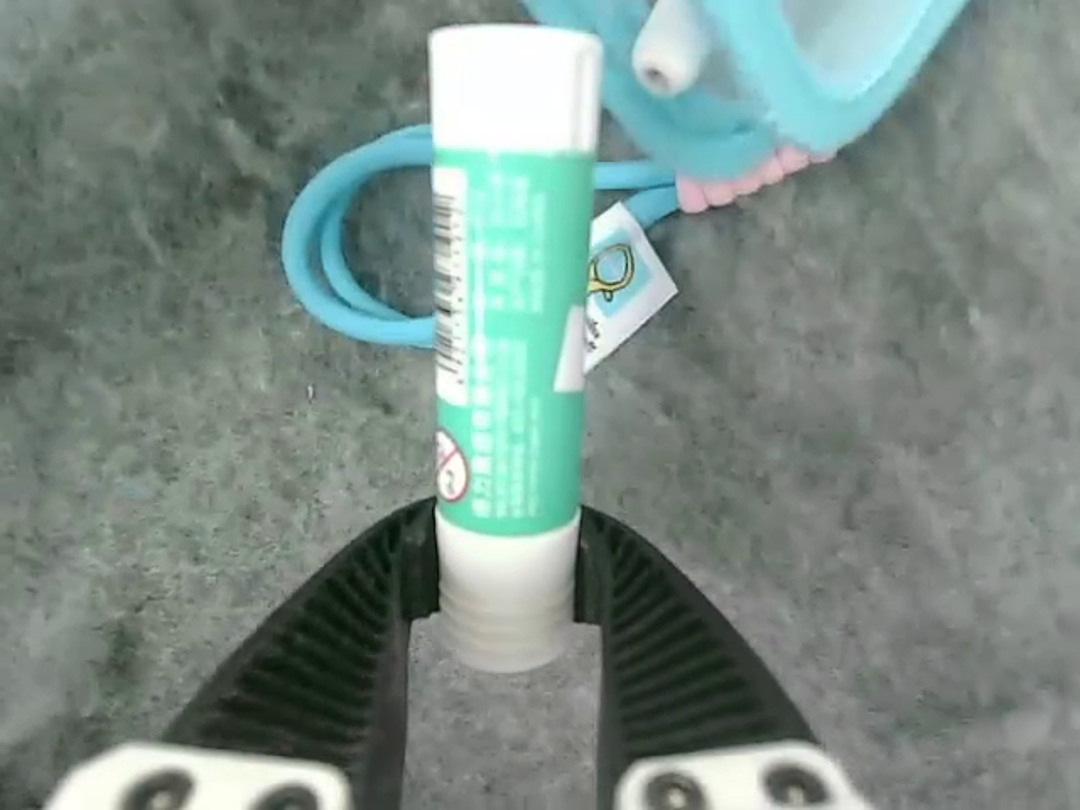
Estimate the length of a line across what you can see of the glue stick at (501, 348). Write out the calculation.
True size ≈ 1.9 cm
Edge pixels: (436, 348), (583, 348)
Size in the image = 583 - 436 = 147 px
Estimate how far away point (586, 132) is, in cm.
9.0
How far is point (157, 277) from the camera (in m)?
0.168
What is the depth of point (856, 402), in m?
0.189
